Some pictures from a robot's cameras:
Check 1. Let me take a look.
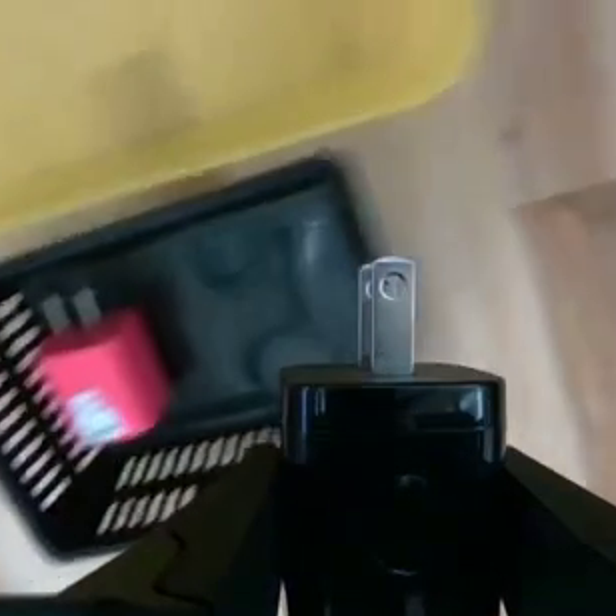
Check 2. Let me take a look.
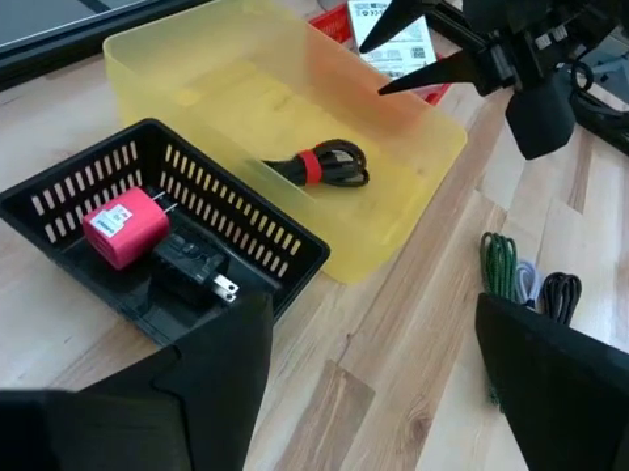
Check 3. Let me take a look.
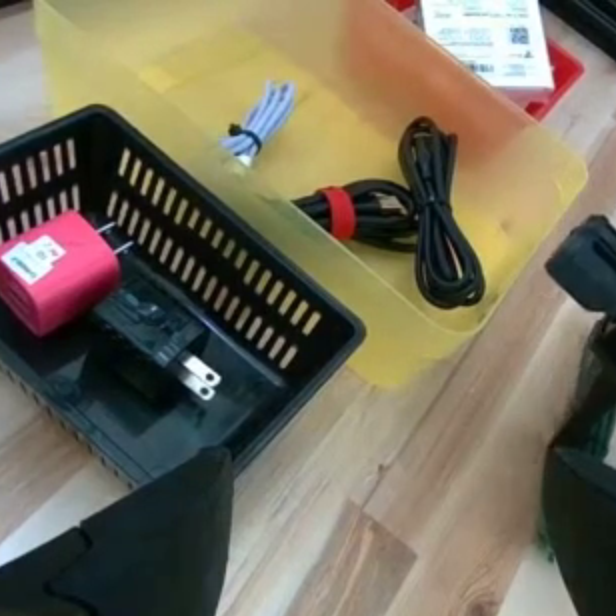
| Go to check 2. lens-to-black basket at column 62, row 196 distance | 250 millimeters |
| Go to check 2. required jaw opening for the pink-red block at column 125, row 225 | 47 millimeters |
